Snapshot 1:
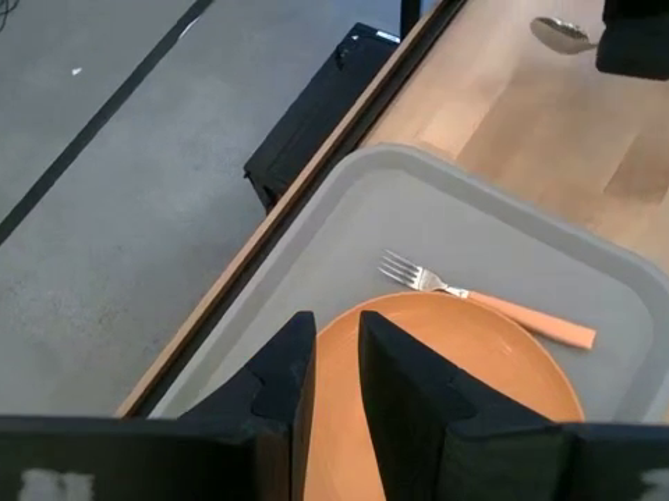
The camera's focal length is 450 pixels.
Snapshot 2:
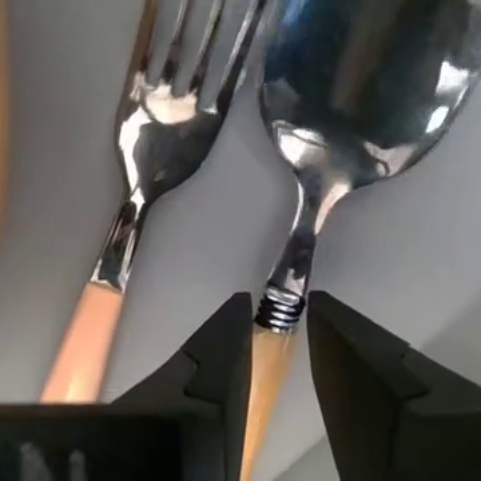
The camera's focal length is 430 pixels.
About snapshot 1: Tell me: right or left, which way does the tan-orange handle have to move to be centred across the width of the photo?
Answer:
Left
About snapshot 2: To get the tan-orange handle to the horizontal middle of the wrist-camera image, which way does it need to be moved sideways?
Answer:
Right
